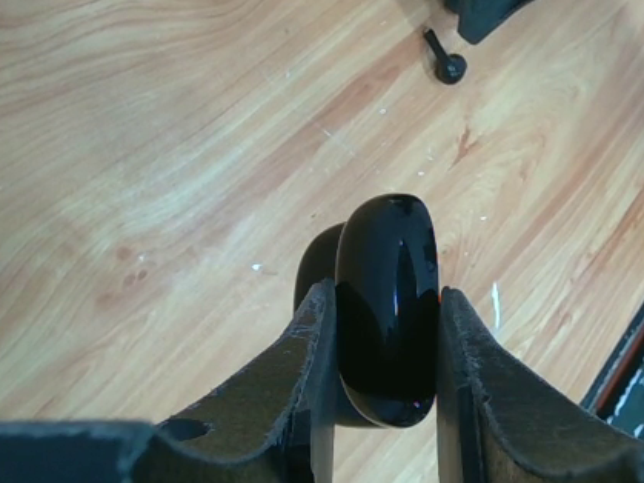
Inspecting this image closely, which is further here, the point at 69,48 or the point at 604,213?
the point at 604,213

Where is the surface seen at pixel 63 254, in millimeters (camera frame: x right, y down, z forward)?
(-96, 5, 263)

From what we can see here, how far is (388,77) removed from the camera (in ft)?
1.114

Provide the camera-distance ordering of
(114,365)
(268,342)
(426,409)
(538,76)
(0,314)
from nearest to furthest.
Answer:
(426,409) → (0,314) → (114,365) → (268,342) → (538,76)

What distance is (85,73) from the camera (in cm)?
26.2

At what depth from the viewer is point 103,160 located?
26.8cm

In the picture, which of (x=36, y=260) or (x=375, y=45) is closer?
(x=36, y=260)

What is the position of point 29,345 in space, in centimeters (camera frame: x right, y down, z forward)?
(-10.6, 3.8, 25.8)

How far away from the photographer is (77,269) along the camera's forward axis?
0.870 ft

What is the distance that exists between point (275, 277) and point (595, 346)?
0.852ft

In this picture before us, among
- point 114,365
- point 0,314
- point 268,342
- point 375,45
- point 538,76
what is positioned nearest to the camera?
point 0,314

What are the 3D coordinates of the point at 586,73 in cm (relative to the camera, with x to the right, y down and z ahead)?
(17.9, -11.4, 42.9)

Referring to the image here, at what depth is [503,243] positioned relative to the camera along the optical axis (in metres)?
0.393

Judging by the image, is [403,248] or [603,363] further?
[603,363]

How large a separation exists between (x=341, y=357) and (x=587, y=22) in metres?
0.383

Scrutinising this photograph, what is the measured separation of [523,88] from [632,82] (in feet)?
0.405

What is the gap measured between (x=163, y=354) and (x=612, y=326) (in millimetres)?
325

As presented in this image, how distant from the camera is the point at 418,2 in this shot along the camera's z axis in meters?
0.348

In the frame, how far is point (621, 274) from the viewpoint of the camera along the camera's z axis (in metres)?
0.464

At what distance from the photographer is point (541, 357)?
41.9 centimetres

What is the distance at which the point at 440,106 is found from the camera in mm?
360

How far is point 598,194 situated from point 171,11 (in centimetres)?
30.9

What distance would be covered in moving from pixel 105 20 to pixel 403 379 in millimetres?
199
